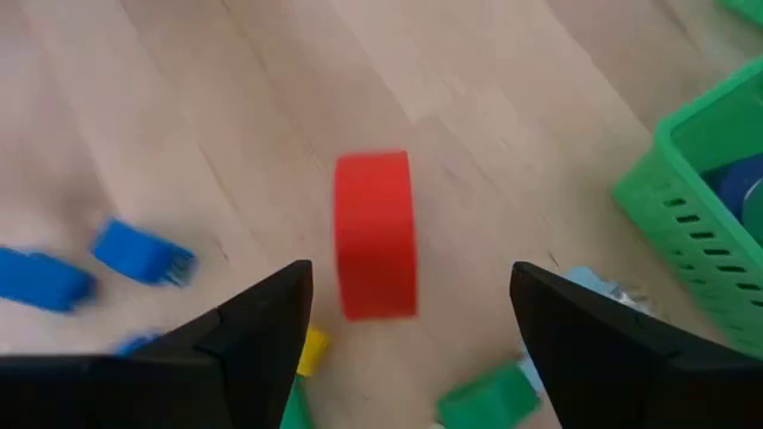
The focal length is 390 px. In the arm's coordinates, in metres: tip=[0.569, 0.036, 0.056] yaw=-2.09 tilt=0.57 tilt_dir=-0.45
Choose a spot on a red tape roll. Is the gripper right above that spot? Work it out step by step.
Red tape roll: pixel (376, 234)
Going straight down, the gripper lands at: (415, 282)
Offset right in the image ≈ -0.012 m
Offset up in the image ≈ 0.014 m
Image right, in the arm's axes = (cos(yaw), sin(yaw)) = (cos(-2.09), sin(-2.09)) = (-0.496, -0.868)
Image up, in the arm's axes = (-sin(yaw), cos(yaw)) = (0.868, -0.496)
Move = offset right × image right + offset up × image up = -0.012 × (-0.496, -0.868) + 0.014 × (0.868, -0.496) = (0.018, 0.003) m
New position = tip + move = (0.569, 0.036) + (0.018, 0.003) = (0.587, 0.039) m
Length of the move = √(0.018² + 0.003²) = 0.018 m
Lined up (within 0.02 m)? 0.018 < 0.02, so yes
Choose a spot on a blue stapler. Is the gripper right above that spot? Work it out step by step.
Blue stapler: pixel (141, 253)
Going straight down, the gripper lands at: (415, 282)
Offset right in the image ≈ -0.108 m
Offset up in the image ≈ 0.012 m
Image right, in the arm's axes = (cos(yaw), sin(yaw)) = (cos(-2.09), sin(-2.09)) = (-0.496, -0.868)
Image up, in the arm's axes = (-sin(yaw), cos(yaw)) = (0.868, -0.496)
Move = offset right × image right + offset up × image up = -0.108 × (-0.496, -0.868) + 0.012 × (0.868, -0.496) = (0.064, 0.088) m
New position = tip + move = (0.569, 0.036) + (0.064, 0.088) = (0.633, 0.124) m
Length of the move = √(0.064² + 0.088²) = 0.109 m
Lined up (within 0.02 m)? 0.109 ≥ 0.02, so no
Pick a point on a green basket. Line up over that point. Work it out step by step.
Green basket: pixel (703, 203)
Going straight down, the gripper lands at: (415, 282)
Offset right in the image ≈ 0.089 m
Offset up in the image ≈ 0.023 m
Image right, in the arm's axes = (cos(yaw), sin(yaw)) = (cos(-2.09), sin(-2.09)) = (-0.496, -0.868)
Image up, in the arm's axes = (-sin(yaw), cos(yaw)) = (0.868, -0.496)
Move = offset right × image right + offset up × image up = 0.089 × (-0.496, -0.868) + 0.023 × (0.868, -0.496) = (-0.024, -0.089) m
New position = tip + move = (0.569, 0.036) + (-0.024, -0.089) = (0.545, -0.053) m
Length of the move = √((-0.024)² + (-0.089)²) = 0.092 m
Already lined up (within 0.02 m)? 0.092 ≥ 0.02, so no
